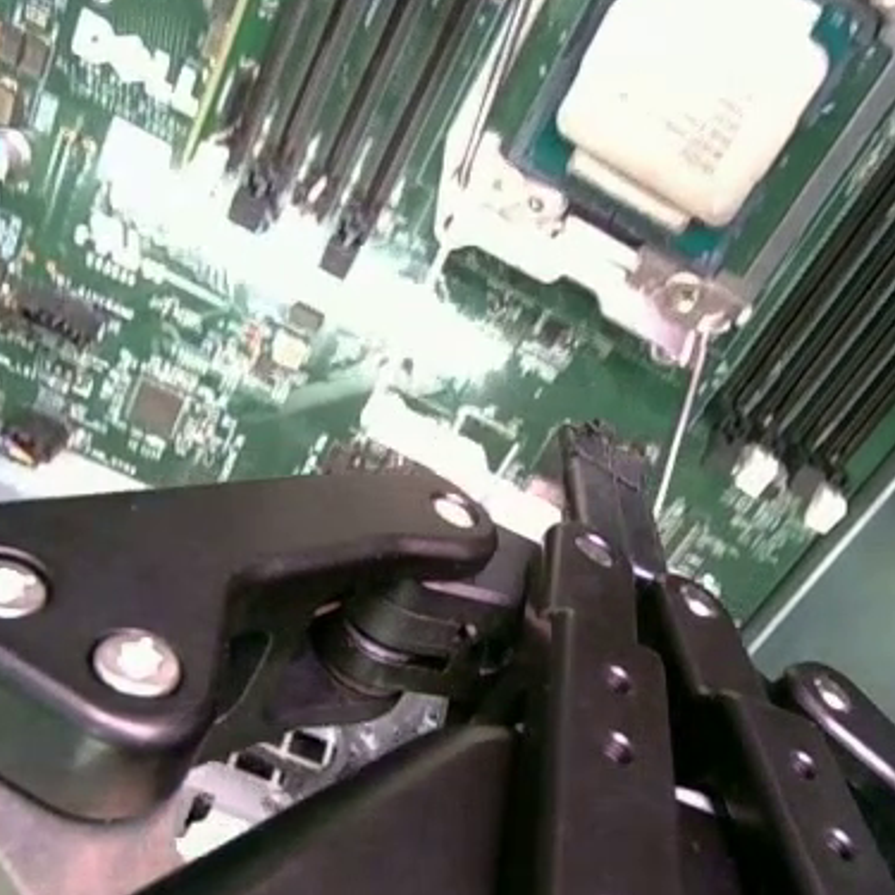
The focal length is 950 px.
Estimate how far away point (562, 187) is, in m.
0.20
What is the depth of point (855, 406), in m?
0.23
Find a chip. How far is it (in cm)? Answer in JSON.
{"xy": [705, 87], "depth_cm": 18.4}
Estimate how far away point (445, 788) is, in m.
0.08
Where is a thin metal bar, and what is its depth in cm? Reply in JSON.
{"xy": [679, 433], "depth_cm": 22.8}
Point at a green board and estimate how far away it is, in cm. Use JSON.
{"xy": [230, 292], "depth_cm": 21.4}
